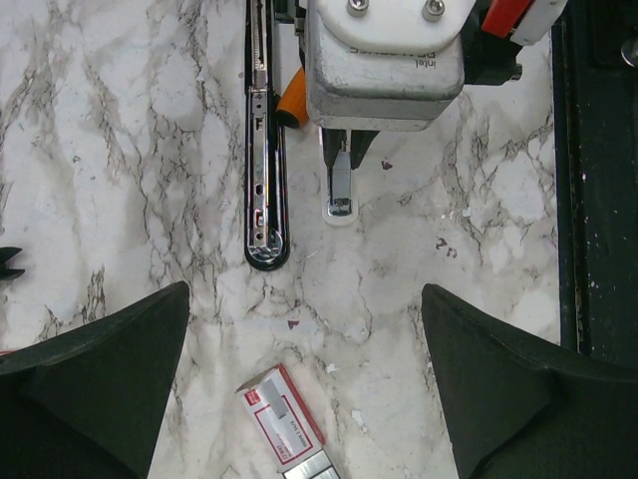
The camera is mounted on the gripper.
> the depth at the spot at [362, 91]? Measure in cm. No need to be exact. Say it as you would aloud.
Ten centimetres.
> How distant is the red-marked staple box at [283, 431] from the spot at [362, 91]? Measure in cm. No need to be exact. Say it as you would aloud.
Twenty-six centimetres.
> Need to know if the red-marked staple box at [283, 431] is further from the camera than the spot at [523, 109]. Write 1 for yes and 0 for no.
0
> I want to know how far the spot at [364, 336] is from the camera. Measure in cm. No need to be exact. Say it as you would aloud.
Thirty-one centimetres.
> the depth at the spot at [86, 436]? Measure in cm. No need to be exact. Say it as you would aloud.
Eight centimetres.
